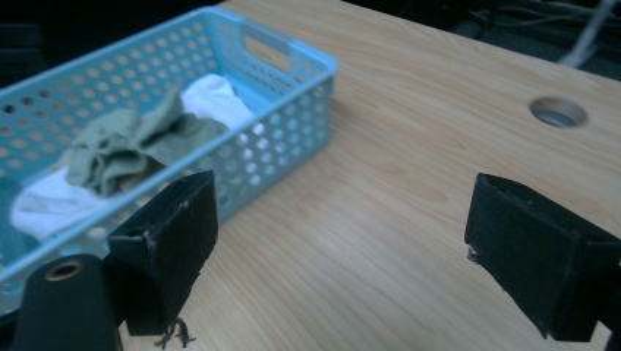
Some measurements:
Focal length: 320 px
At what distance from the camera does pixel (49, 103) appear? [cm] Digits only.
30.0

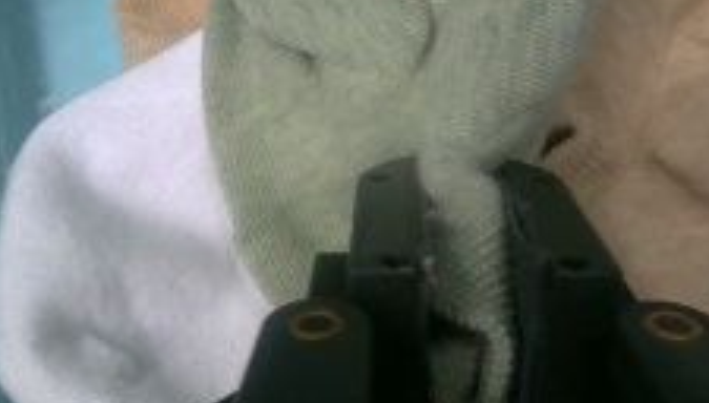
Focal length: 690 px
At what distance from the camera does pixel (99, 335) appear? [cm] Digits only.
11.5

